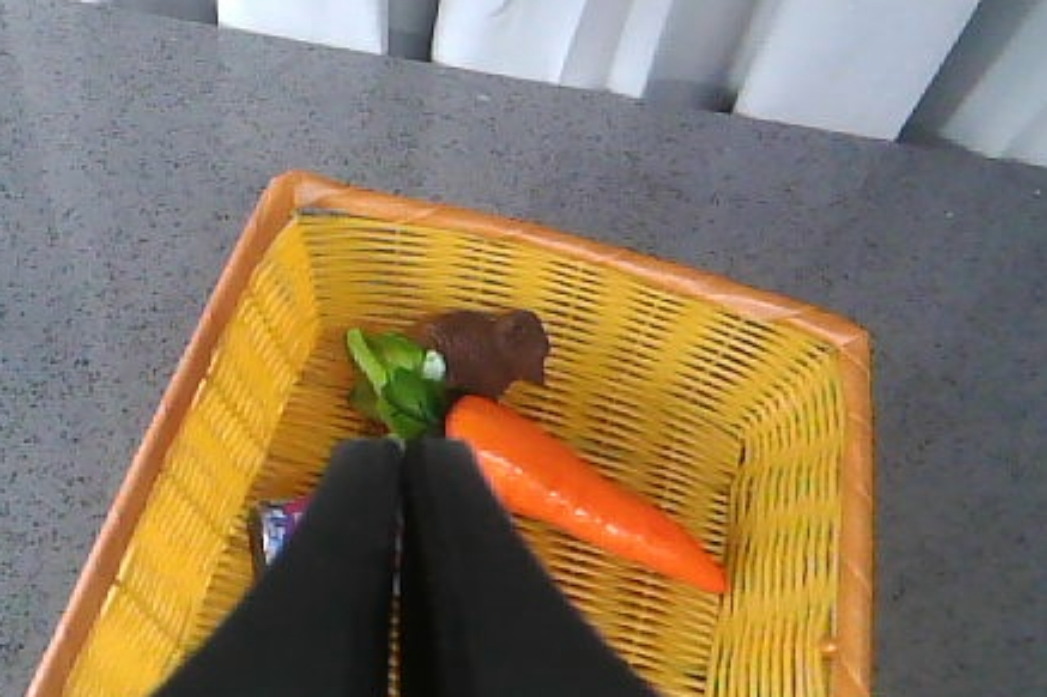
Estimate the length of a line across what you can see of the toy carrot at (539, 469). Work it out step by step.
Actual size ≈ 19.3 cm
Edge pixels: (345, 342), (723, 591)
Size in the image = √((723 - 345)² + (591 - 342)²) = 453 px
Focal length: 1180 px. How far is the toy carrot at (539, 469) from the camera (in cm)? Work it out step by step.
Depth = focal length · actual size / size in the image = 1180 · 19.3 / 453 = 50.3 cm
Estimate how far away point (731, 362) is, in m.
0.548
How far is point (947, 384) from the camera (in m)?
0.600
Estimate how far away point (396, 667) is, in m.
0.099
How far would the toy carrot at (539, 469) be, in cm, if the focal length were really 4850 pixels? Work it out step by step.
Depth = focal length · actual size / size in the image = 4850 · 19.3 / 453 = 206.6 cm
